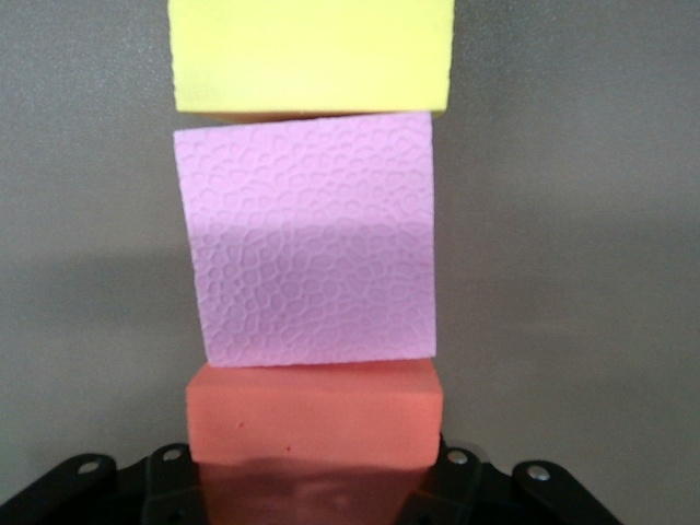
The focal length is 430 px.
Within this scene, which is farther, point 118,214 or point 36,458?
point 36,458

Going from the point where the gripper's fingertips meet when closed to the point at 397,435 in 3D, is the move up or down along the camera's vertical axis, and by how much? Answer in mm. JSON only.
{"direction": "up", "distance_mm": 19}

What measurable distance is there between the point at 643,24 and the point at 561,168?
0.168ft

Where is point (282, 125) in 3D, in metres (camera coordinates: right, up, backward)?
(-0.016, 0.032, -0.095)

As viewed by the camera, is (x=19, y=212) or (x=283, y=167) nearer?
(x=283, y=167)

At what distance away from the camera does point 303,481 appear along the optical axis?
111 mm

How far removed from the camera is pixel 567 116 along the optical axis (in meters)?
0.148

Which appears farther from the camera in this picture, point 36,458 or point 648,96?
point 36,458

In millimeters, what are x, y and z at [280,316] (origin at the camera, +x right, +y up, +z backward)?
(-18, -12, -107)

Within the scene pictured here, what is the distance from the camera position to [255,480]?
0.111m

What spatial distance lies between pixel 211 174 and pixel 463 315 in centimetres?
11.2

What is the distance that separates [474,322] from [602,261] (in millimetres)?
53

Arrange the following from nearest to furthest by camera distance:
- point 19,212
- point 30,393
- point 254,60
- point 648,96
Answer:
1. point 254,60
2. point 648,96
3. point 19,212
4. point 30,393

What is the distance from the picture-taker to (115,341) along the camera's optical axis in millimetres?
179

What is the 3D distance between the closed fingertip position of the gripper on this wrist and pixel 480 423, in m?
0.067

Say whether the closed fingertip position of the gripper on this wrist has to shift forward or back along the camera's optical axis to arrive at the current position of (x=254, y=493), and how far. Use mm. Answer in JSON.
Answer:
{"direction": "back", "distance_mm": 52}

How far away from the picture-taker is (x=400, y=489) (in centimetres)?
11.2

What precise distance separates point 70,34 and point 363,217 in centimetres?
13.3

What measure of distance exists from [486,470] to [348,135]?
91 millimetres

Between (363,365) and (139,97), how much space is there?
0.412ft

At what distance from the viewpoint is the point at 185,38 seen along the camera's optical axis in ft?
0.297

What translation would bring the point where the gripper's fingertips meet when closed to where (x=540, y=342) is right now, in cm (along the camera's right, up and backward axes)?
(8.6, 3.2, -0.6)

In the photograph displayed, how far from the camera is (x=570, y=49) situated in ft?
0.469

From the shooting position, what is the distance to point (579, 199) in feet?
0.510

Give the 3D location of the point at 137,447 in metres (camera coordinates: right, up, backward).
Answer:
(-0.099, -0.082, -0.192)

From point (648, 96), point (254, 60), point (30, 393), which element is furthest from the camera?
point (30, 393)

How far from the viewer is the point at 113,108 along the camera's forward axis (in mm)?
155
